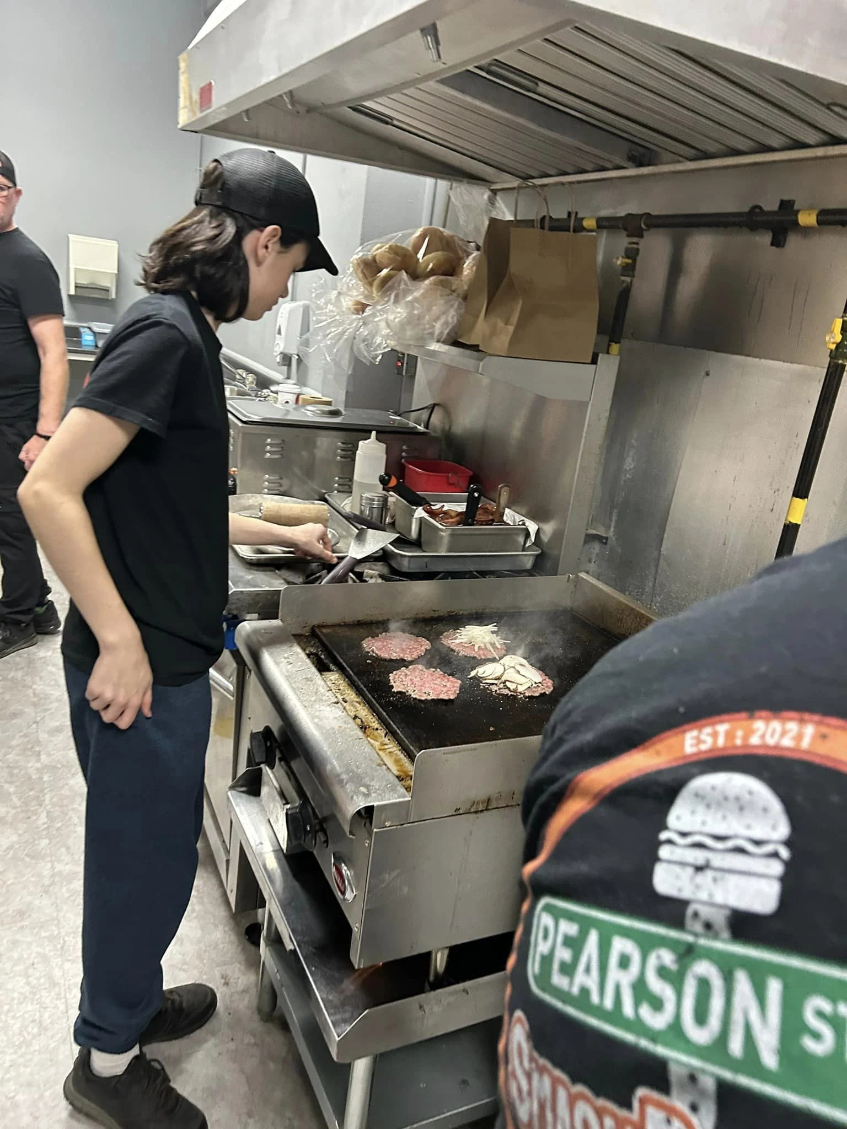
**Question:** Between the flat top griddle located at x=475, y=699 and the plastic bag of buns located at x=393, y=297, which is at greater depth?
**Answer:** The plastic bag of buns sits farther back.

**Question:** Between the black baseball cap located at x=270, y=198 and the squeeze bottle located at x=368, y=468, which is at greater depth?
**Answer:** The squeeze bottle sits farther back.

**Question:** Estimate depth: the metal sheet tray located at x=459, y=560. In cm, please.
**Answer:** It's 238.7 cm away.

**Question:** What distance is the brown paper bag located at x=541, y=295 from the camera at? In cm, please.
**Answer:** The depth is 227.6 cm.

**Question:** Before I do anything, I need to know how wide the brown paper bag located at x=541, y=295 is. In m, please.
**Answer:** I'd put it at 0.297 m.

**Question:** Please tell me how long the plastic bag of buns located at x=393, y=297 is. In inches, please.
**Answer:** Looks like 20.6 in.

